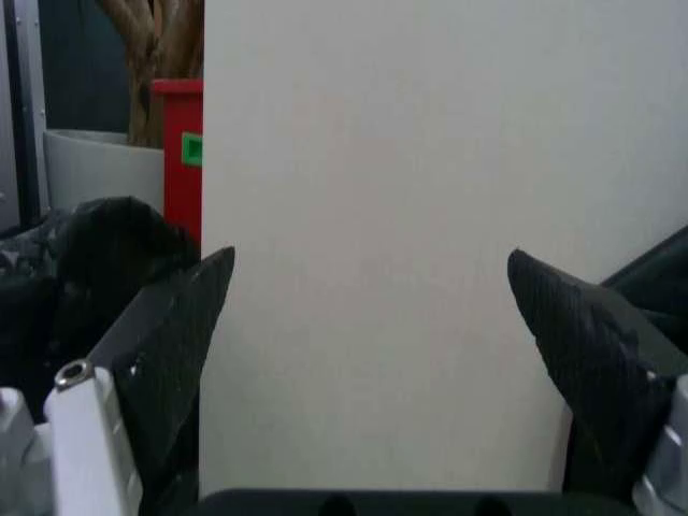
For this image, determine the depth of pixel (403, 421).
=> 0.424 m
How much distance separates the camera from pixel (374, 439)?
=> 0.436 m
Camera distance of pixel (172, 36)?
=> 0.753 m
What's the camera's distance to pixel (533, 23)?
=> 0.336 m
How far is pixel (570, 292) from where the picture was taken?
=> 0.093 m
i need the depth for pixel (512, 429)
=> 0.396 m
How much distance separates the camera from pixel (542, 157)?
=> 0.351 m
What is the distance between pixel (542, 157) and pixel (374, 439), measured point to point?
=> 0.308 m
